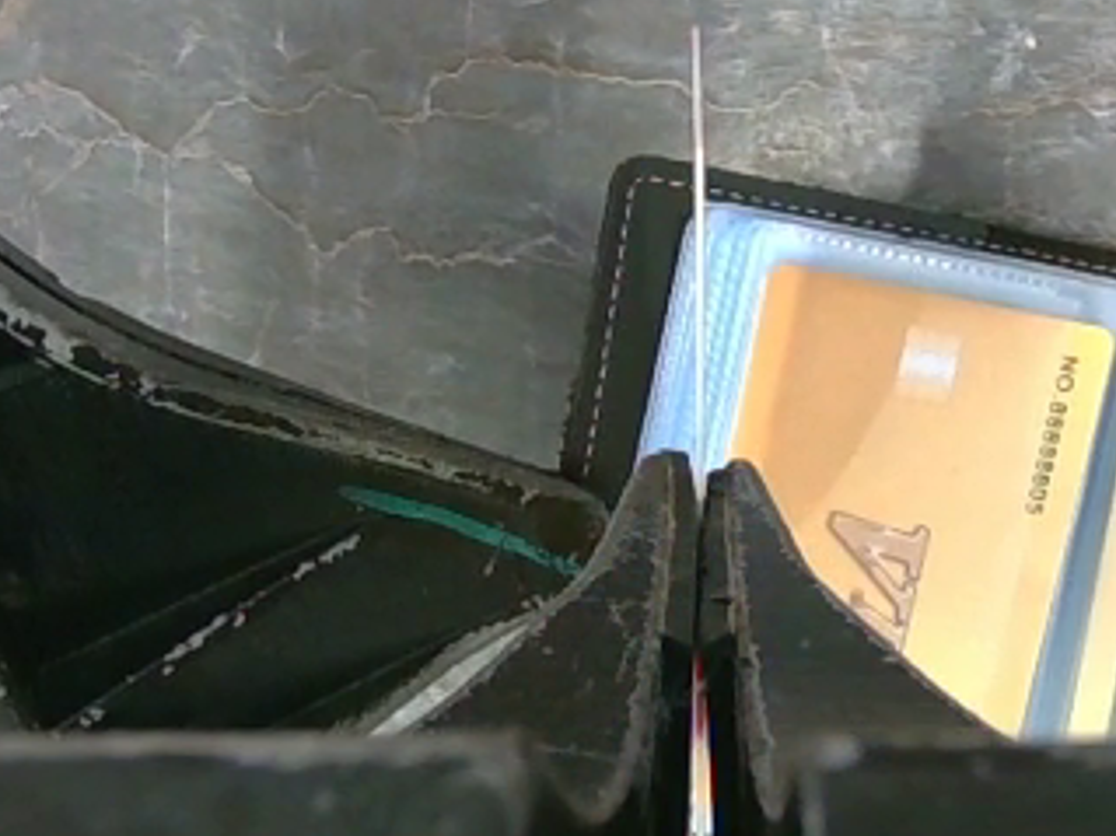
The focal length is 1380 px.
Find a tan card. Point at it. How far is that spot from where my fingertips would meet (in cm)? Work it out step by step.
Where the fingertips would meet: pixel (698, 496), depth: about 14.9 cm
Tan card: pixel (914, 431), depth: about 20.8 cm
Ahead = object depth - fingertip depth = 20.8 - 14.9 = 5.9 cm
Right of the fingertips: about 3.2 cm
Down from the fingertips: about -0.3 cm
Total distance = sqrt(ahead^2 + right^2 + down^2) = sqrt(5.9^2 + 3.2^2 + (-0.3)^2) = 6.7 cm
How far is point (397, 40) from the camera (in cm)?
25.2
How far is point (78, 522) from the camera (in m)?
0.155
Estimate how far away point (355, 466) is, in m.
0.174
